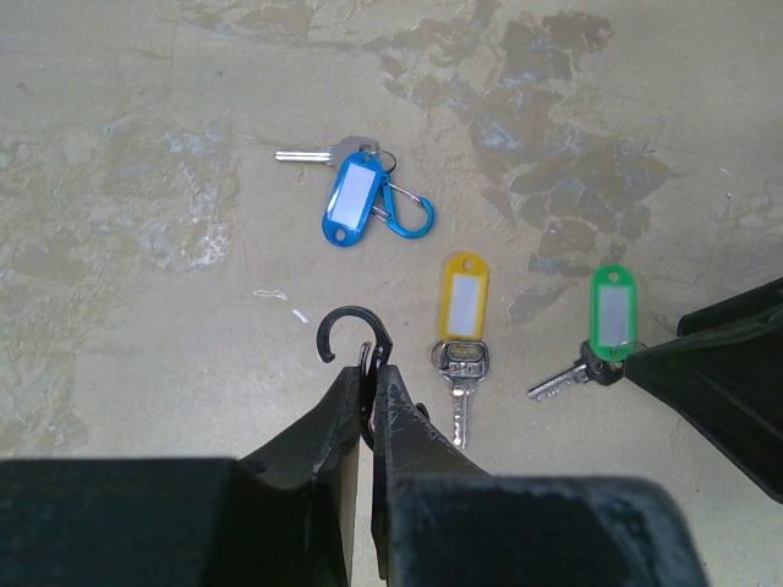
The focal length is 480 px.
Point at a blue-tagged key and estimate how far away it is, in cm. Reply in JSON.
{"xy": [360, 176], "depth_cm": 23.6}
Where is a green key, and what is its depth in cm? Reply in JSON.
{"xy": [613, 299], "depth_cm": 24.1}
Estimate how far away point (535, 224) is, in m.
0.245
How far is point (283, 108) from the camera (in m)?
0.252
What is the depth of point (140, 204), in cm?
24.7
